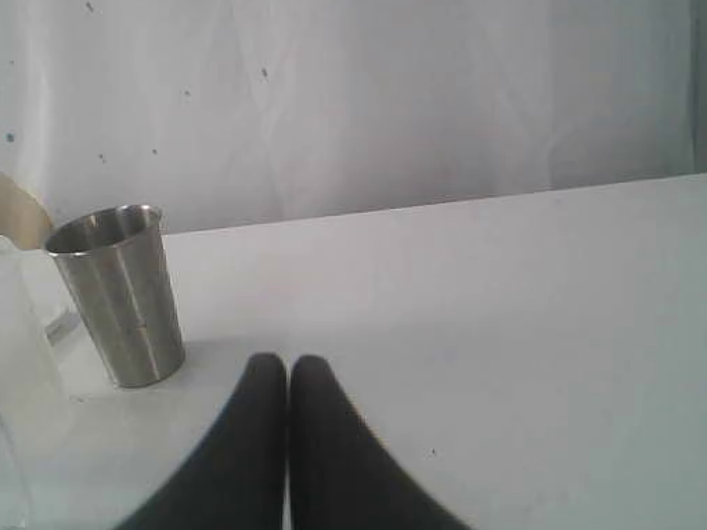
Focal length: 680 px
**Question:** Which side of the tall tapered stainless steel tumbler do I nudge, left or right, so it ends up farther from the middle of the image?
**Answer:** right

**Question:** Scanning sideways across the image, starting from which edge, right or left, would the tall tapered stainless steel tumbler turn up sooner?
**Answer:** left

